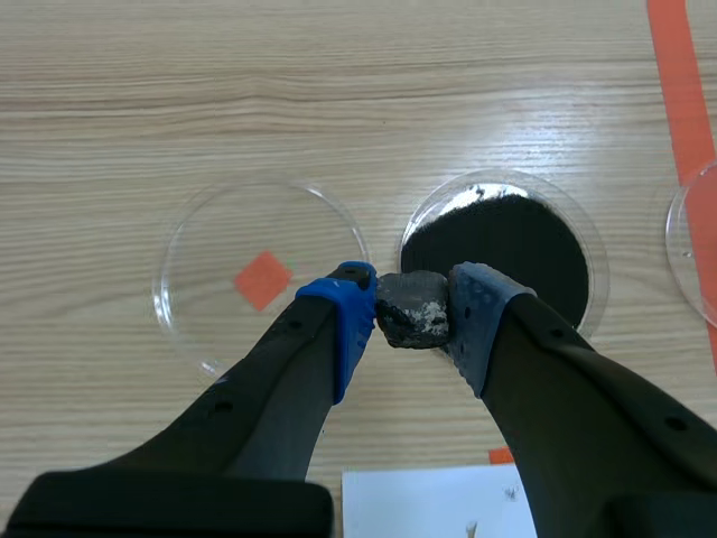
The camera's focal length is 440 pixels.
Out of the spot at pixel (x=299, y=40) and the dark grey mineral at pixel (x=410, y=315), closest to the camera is the dark grey mineral at pixel (x=410, y=315).
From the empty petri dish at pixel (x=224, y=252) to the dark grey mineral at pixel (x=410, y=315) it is 9.2 centimeters.
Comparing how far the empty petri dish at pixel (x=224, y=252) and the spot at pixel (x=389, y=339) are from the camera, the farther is the empty petri dish at pixel (x=224, y=252).
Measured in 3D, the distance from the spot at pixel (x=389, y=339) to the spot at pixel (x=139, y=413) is 11.0 centimeters.
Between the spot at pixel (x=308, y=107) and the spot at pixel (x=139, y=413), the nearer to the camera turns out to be the spot at pixel (x=139, y=413).
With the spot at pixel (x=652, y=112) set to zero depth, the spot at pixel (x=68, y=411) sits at -3.4 centimeters.
